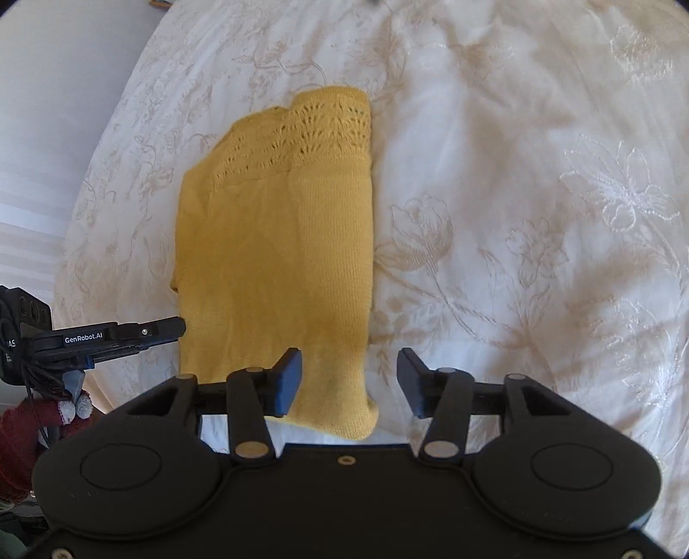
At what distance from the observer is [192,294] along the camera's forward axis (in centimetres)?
26.2

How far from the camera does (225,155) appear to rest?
27.9 cm

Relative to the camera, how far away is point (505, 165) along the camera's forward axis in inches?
6.55

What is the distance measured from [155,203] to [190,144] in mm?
97

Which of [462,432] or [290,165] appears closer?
[462,432]

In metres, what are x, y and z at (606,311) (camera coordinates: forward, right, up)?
(0.121, 0.129, -0.014)

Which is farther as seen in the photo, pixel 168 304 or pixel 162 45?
pixel 162 45

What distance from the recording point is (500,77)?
17.1 cm

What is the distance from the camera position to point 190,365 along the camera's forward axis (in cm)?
25.4

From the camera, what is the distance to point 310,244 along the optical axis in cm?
19.8

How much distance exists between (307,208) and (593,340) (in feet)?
0.609

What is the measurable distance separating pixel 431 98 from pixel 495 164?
7.2cm

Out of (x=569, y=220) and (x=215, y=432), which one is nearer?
(x=569, y=220)

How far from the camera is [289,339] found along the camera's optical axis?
7.90 inches

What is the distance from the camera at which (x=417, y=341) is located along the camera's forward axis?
0.179 metres

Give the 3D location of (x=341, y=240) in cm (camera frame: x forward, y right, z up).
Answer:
(19.3, -0.5, 2.6)

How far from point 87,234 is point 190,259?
0.487m

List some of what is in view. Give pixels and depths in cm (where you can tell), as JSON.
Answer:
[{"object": "red glove", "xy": [26, 430]}, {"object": "bedspread", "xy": [538, 215], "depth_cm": 15.1}]
